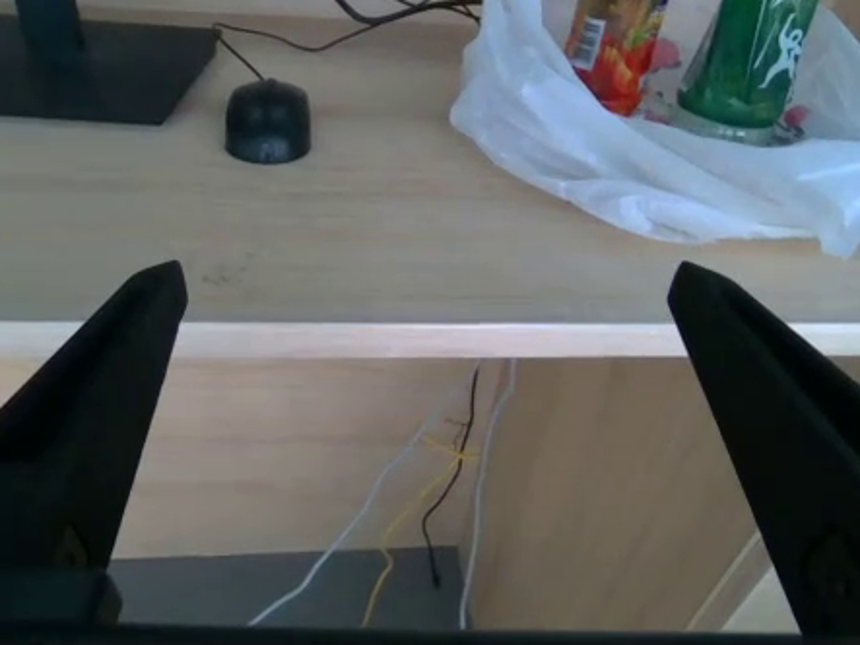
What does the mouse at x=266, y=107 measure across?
around 4.8 cm

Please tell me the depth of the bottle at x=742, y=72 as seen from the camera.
around 40.6 cm

